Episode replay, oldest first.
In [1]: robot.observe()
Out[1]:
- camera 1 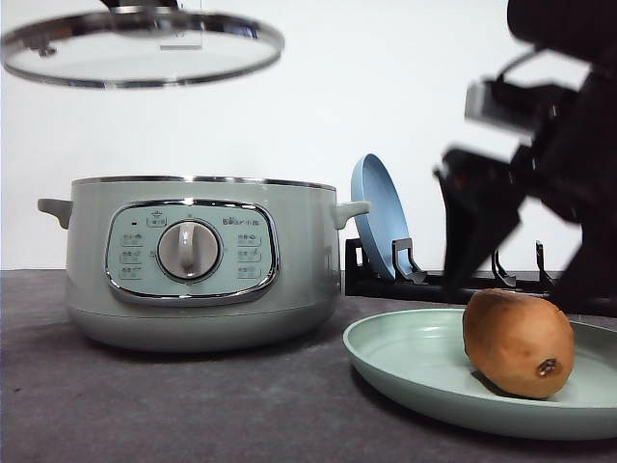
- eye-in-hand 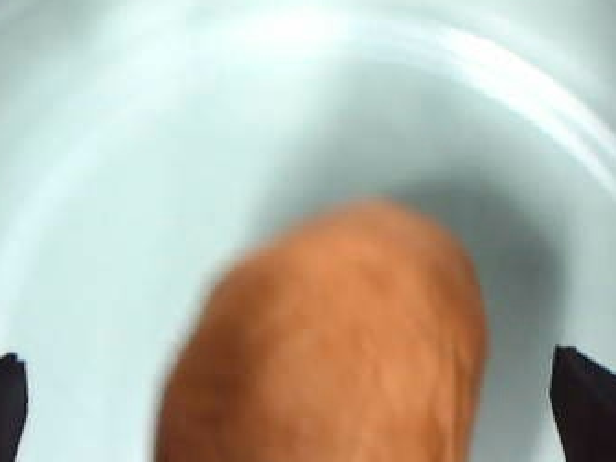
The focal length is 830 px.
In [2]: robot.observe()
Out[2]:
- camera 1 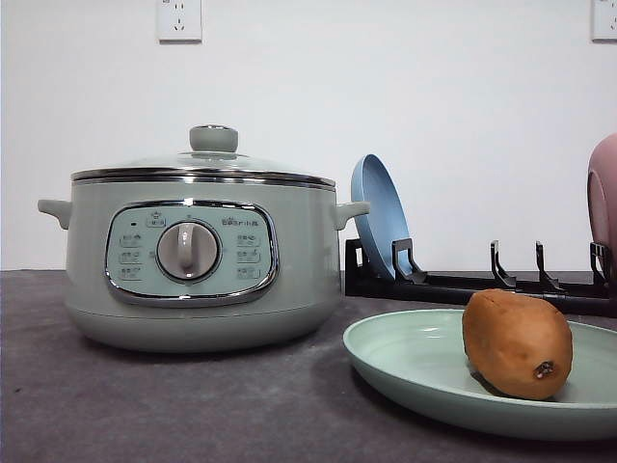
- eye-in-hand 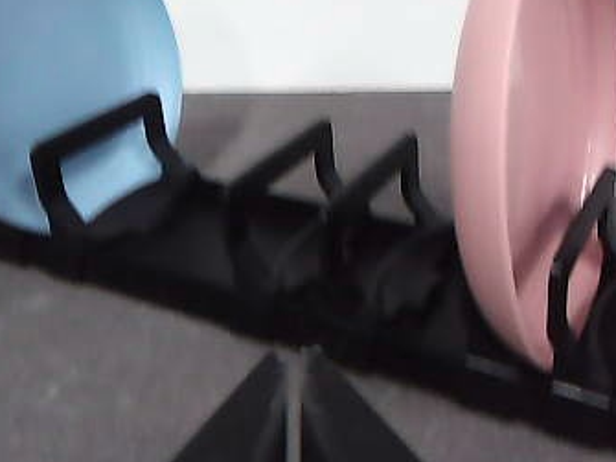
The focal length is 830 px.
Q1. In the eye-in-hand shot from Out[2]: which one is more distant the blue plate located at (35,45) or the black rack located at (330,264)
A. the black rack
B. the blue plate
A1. B

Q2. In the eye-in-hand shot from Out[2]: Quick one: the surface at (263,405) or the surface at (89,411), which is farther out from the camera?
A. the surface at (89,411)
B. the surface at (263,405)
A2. A

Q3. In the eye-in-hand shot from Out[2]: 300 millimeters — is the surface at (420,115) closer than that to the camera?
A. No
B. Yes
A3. A

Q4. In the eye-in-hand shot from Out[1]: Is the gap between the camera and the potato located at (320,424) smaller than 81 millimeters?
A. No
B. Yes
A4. A

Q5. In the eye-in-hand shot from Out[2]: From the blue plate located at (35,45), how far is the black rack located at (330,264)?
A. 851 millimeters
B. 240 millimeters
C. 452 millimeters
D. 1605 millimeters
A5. B

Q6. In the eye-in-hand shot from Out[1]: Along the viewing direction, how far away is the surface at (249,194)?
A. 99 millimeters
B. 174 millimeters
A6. B

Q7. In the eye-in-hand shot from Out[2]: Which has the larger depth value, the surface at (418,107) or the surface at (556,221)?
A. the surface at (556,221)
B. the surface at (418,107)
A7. B

